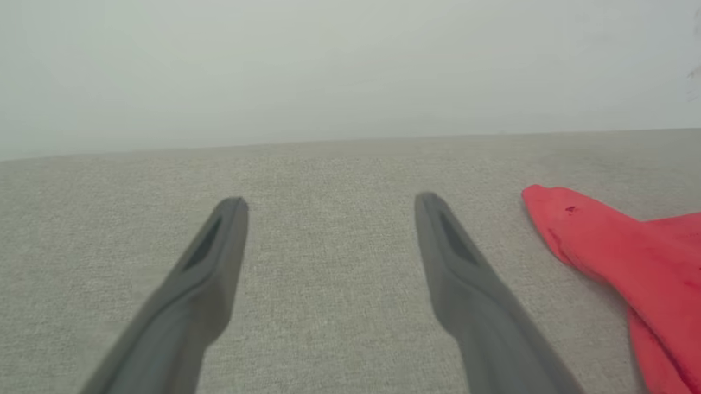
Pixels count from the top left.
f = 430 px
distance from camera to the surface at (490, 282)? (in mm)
78
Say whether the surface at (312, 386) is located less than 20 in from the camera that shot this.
Yes
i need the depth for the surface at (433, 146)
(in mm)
458
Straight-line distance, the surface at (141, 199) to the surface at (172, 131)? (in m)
0.279
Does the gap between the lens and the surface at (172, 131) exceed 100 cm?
No
